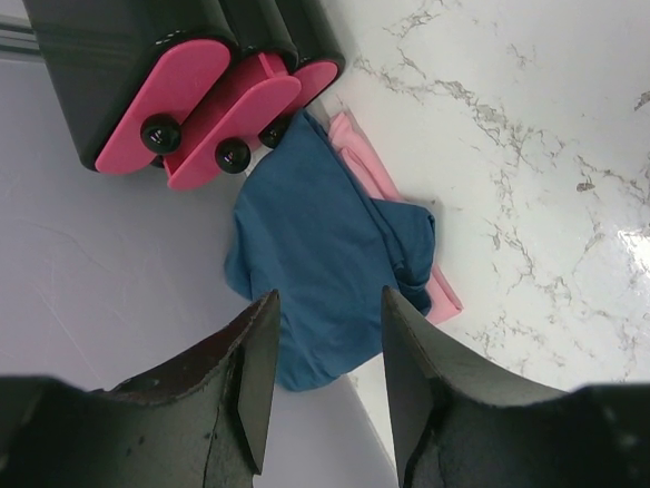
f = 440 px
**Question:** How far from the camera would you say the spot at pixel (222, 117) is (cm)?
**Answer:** 33.7 cm

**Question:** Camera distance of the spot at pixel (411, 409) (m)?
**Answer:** 0.088 m

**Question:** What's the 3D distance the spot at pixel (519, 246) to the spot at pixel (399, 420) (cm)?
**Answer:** 25.7 cm

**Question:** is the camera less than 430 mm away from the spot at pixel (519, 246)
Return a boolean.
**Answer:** true

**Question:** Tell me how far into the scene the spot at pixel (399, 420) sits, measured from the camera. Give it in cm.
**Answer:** 10.5 cm

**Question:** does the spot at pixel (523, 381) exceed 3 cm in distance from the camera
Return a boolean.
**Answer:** true

